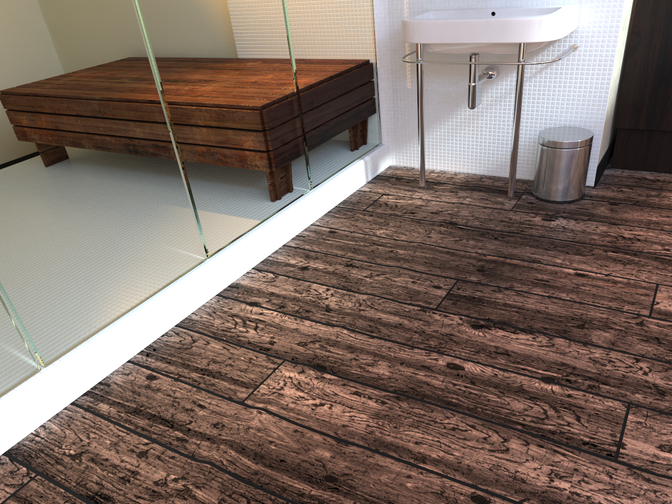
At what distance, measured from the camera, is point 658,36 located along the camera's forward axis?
95.6 inches

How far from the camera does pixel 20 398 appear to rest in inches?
59.7

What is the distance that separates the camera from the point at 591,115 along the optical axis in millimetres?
2485

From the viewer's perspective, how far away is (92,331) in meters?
1.70

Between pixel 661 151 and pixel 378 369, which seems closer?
pixel 378 369

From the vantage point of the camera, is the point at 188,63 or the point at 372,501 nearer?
the point at 372,501

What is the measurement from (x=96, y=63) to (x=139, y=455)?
1.02 m

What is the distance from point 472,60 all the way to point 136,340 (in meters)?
1.67

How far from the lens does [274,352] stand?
5.84 ft

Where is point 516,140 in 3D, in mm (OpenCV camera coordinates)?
(736, -552, 2377)

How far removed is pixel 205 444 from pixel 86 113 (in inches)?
36.1

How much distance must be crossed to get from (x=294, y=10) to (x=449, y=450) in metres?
1.69

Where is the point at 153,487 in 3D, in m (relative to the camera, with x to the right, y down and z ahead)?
(-0.43, 0.50, 1.38)

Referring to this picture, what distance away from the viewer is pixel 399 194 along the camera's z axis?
2756mm

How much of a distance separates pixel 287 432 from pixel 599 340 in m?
0.94

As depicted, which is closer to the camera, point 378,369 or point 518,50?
point 378,369

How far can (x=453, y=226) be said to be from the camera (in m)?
2.41

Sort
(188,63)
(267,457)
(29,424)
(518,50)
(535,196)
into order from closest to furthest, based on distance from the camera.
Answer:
(267,457), (29,424), (188,63), (518,50), (535,196)

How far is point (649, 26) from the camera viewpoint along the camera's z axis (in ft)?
7.96

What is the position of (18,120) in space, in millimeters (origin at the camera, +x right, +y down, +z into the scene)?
(-753, -367, 1376)

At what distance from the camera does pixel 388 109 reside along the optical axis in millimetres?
2951

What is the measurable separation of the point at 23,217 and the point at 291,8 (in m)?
1.29

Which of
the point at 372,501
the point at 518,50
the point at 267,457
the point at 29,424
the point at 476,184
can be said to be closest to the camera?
the point at 372,501
